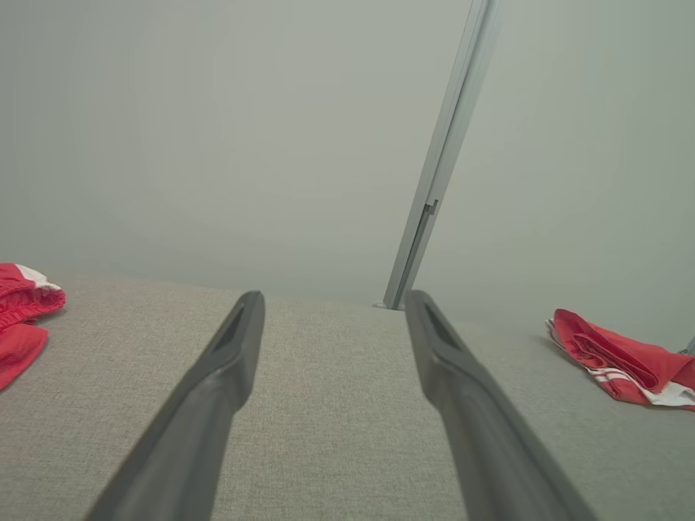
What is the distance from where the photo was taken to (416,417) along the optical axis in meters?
0.303

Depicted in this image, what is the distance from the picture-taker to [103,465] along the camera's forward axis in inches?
8.08

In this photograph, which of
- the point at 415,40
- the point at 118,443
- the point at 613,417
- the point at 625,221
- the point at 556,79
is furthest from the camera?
the point at 625,221

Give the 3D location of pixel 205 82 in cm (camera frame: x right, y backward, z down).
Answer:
(-24.7, -62.4, -31.1)

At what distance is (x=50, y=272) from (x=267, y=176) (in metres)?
0.389

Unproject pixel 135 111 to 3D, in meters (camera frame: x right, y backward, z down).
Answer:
(-0.373, -0.619, -0.262)

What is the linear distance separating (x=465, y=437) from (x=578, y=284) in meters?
1.047

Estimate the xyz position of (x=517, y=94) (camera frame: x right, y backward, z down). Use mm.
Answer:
(343, -734, -337)

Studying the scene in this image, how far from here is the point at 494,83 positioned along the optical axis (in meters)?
0.721

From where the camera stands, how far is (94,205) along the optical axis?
661 mm

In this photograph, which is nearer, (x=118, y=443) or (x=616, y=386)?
(x=118, y=443)

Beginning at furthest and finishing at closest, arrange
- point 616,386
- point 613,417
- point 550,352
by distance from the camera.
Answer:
1. point 550,352
2. point 616,386
3. point 613,417

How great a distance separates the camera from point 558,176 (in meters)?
0.813

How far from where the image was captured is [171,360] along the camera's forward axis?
0.304 m

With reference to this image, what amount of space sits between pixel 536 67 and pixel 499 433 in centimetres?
85.3

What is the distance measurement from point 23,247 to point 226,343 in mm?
835

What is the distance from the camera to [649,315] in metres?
1.012

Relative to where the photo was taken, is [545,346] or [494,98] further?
[494,98]

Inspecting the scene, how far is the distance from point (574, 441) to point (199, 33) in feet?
2.516

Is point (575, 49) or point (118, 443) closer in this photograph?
point (118, 443)

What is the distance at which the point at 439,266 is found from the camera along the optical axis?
0.856 metres

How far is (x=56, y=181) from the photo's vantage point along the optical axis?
63.4 cm

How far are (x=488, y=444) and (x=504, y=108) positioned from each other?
81.7 cm
